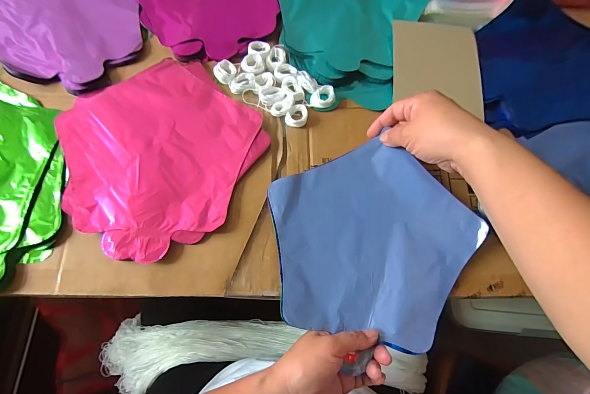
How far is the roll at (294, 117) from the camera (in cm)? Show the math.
Endpoints: (296, 104), (296, 127)
True size ≈ 3.0 cm
Size in the image = 127 − 104 = 23 px
Focal length ≈ 300 px
Distance = focal length × true size / size in the image = 300 × 3.0 / 23 = 39.1 cm
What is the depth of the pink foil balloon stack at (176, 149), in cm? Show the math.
Endpoints: (58, 139), (270, 139)
True size ≈ 25.7 cm
Size in the image = 270 − 58 = 212 px
Distance = focal length × true size / size in the image = 300 × 25.7 / 212 = 36.4 cm
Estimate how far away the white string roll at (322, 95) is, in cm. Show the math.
Endpoints: (309, 99), (336, 99)
True size ≈ 3.5 cm
Size in the image = 336 − 309 = 27 px
Distance = focal length × true size / size in the image = 300 × 3.5 / 27 = 38.9 cm
